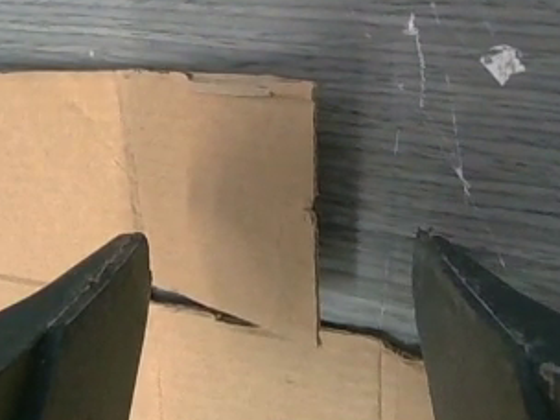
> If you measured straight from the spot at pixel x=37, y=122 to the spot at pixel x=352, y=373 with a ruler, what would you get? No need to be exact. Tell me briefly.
About 4 in.
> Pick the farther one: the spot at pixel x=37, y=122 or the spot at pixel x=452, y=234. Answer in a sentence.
I'd go with the spot at pixel x=37, y=122.
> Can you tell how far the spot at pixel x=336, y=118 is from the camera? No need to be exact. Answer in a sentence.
It's about 6 in away.
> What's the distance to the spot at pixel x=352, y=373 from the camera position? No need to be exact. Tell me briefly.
About 7 in from the camera.
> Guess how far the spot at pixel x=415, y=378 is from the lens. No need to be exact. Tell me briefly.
Roughly 6 in from the viewpoint.
